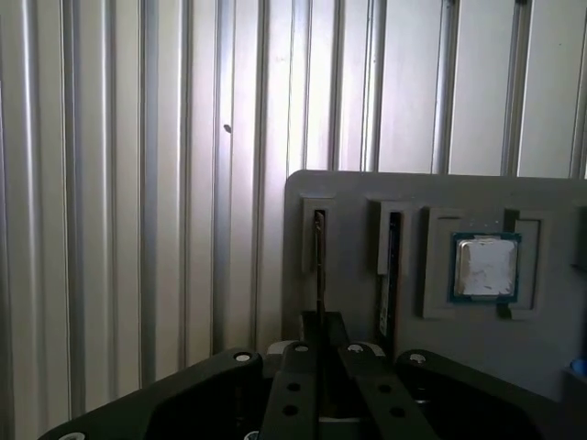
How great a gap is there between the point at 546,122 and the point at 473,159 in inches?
1.78

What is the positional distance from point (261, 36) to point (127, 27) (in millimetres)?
70

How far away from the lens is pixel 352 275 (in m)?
0.193

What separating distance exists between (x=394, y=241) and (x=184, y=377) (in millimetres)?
114

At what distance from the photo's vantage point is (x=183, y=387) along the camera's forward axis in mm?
92

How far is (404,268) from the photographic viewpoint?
6.86 inches

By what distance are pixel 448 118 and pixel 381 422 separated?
16.9 cm

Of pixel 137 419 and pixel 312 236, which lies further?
pixel 312 236

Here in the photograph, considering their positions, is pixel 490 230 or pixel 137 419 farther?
pixel 490 230

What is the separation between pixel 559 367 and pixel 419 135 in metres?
0.153

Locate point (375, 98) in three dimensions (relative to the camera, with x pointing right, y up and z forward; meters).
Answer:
(0.044, 0.067, 0.194)

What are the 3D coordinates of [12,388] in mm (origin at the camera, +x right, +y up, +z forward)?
(-159, -93, 203)

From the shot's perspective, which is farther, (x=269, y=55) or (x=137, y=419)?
(x=269, y=55)

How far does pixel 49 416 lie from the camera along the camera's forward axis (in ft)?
0.672

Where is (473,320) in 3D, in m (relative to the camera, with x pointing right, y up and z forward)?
(0.099, -0.053, 0.198)

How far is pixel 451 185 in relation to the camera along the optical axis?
190 mm

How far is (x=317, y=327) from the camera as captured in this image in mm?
146

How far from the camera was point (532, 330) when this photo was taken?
0.199 m

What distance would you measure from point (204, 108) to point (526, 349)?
0.222 meters

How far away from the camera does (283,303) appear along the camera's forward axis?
7.76 inches

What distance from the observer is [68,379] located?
0.203 meters
